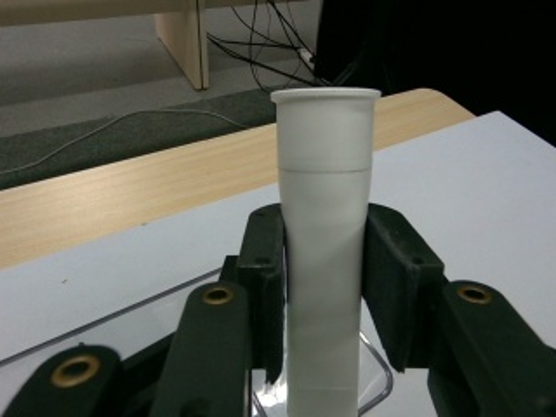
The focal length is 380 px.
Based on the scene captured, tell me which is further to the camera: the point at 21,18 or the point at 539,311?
the point at 21,18

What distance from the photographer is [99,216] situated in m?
0.30

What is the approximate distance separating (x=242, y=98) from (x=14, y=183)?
88.5 centimetres

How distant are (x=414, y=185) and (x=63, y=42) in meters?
2.03

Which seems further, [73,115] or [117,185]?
[73,115]

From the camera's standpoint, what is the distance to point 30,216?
29.4 cm

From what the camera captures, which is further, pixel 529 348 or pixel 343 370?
pixel 343 370

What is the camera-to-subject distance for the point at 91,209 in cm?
30.3

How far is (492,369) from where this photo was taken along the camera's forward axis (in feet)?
0.16

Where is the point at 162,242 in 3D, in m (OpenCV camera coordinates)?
(-0.079, 0.023, 0.261)

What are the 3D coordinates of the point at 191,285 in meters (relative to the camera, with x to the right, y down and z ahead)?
(-0.054, 0.049, 0.240)

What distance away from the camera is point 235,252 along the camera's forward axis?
0.850ft

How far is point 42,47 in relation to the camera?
176.7 cm

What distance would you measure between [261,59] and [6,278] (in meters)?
1.78

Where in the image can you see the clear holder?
(372, 369)

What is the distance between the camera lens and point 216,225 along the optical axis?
0.28 metres

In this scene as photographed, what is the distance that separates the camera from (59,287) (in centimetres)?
23.3

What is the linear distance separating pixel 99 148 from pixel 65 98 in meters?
0.37
